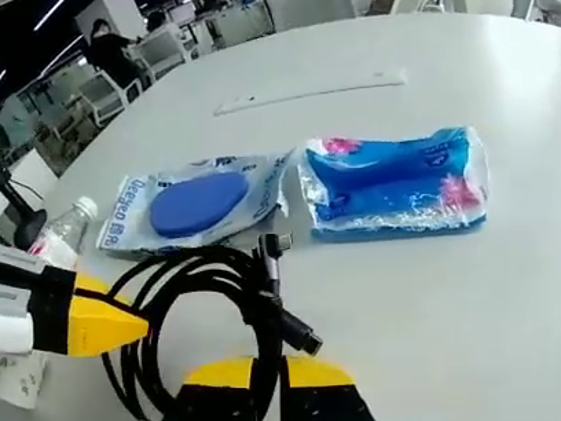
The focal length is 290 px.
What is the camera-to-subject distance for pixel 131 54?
2544mm

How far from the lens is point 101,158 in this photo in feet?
1.677

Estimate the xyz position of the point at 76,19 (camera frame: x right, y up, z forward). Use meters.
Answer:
(-3.722, 3.677, 3.511)

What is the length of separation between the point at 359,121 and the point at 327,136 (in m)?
0.043

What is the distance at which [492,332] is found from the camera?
0.120 metres

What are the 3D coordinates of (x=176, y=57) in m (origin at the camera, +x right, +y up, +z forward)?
(-1.026, 1.579, 2.516)

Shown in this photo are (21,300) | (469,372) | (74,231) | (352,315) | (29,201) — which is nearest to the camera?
(21,300)

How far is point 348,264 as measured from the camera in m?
0.185

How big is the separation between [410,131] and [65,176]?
2.283 feet

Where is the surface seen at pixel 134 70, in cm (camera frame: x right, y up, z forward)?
(-158.7, 157.5, 264.1)

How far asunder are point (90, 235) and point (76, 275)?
0.216m

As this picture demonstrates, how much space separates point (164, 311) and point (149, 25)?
333.7 centimetres

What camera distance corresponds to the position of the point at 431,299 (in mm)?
149

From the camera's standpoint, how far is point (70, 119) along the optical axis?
3.420m

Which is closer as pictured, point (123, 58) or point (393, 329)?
point (393, 329)

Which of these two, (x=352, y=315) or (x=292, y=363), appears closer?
(x=292, y=363)

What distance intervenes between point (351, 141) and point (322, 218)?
0.098 m

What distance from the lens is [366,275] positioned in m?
0.175

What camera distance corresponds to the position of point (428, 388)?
0.114m

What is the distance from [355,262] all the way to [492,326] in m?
0.101

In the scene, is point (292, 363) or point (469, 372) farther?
point (469, 372)

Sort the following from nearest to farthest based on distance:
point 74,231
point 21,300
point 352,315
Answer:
point 21,300, point 352,315, point 74,231

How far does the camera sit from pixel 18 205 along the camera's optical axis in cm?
52.5
